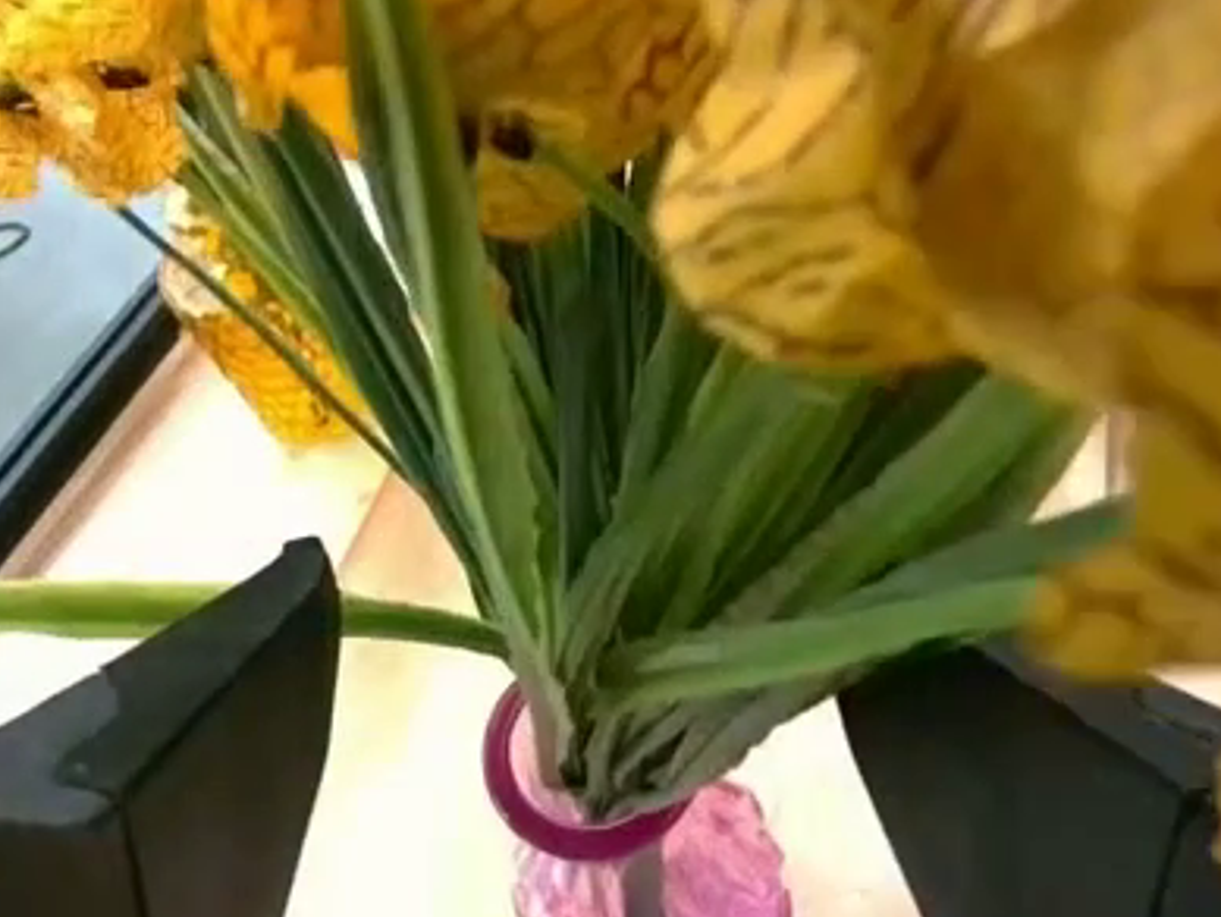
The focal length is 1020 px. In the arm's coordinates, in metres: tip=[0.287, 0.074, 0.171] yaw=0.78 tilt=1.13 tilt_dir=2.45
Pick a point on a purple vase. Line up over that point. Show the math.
Purple vase: pixel (654, 887)
Where the gripper would land: (586, 585)
Offset right in the picture ≈ -0.004 m
Offset up in the picture ≈ 0.006 m (as if seen from straight overhead; perspective puts the point's pixel below the landing spot)
Picture right, in the arm's axes = (cos(yaw), sin(yaw)) = (cos(0.78), sin(0.78)) = (0.711, 0.703)
Picture up, in the arm's axes = (-sin(yaw), cos(yaw)) = (-0.703, 0.711)
Move = offset right × picture right + offset up × picture up = -0.004 × (0.711, 0.703) + 0.006 × (-0.703, 0.711) = (-0.007, 0.001) m
New position = tip + move = (0.287, 0.074) + (-0.007, 0.001) = (0.280, 0.075) m
Distance to move = √((-0.007)² + 0.001²) = 0.007 m
Lined up already (within 0.02 m)? 0.007 < 0.02, so yes
